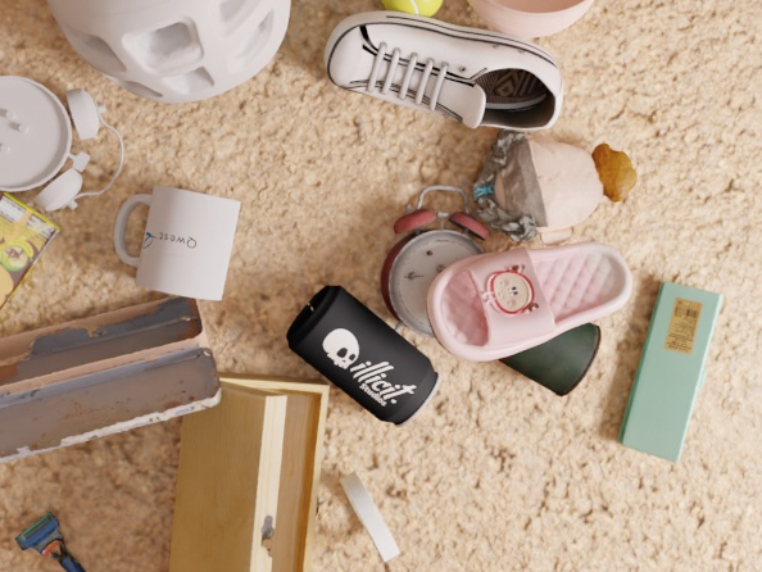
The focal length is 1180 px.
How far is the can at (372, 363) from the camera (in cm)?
117.5
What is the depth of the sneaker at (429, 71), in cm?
115.6
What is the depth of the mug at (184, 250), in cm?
113.3
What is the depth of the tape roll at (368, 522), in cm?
117.9
